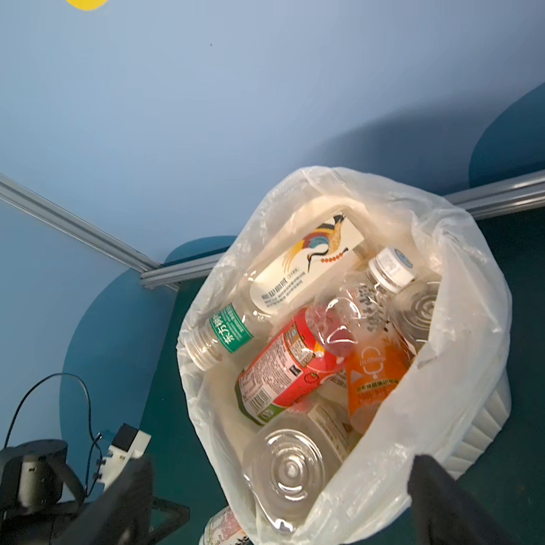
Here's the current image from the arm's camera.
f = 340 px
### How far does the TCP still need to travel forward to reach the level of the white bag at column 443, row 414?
Approximately 3.3 in.

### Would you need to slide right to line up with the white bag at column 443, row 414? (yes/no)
yes

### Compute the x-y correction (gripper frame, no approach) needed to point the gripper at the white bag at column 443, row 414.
Right 3.8 in, down 2.3 in.

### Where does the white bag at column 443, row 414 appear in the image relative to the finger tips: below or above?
Above.

